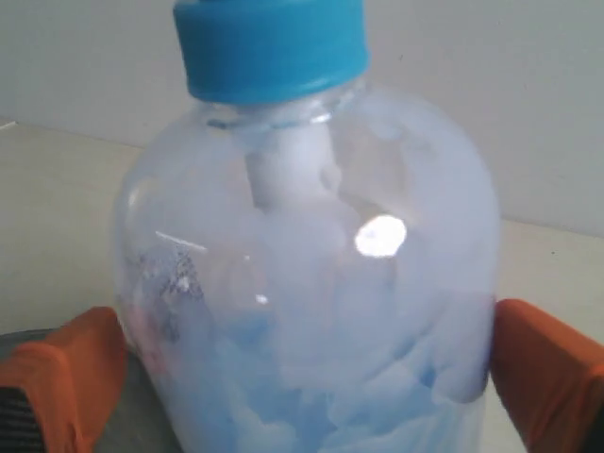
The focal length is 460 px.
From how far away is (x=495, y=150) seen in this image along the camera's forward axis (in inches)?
13.33

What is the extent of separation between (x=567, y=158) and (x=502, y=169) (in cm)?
4.3

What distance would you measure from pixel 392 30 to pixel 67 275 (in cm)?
32.0

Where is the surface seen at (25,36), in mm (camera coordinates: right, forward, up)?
(-357, 612, 224)

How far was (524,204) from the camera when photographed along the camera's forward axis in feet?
1.143

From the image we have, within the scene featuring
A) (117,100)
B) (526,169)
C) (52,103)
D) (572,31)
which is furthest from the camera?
(52,103)

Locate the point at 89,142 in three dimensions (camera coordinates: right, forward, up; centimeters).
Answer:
(-28.9, 64.2, 8.9)

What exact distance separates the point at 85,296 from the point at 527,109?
1.131 ft

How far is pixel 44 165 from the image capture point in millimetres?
597

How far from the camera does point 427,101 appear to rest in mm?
348

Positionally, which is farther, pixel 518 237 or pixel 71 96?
pixel 71 96

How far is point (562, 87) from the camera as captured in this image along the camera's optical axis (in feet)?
0.958

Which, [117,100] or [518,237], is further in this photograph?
[117,100]

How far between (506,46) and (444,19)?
43 millimetres

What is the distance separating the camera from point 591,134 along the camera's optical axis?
29.7 cm

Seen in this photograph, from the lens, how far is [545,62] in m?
0.290

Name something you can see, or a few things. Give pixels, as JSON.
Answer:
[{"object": "bottle", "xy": [311, 283]}, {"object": "blue collar", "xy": [269, 42]}]

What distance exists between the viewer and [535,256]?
0.320 m
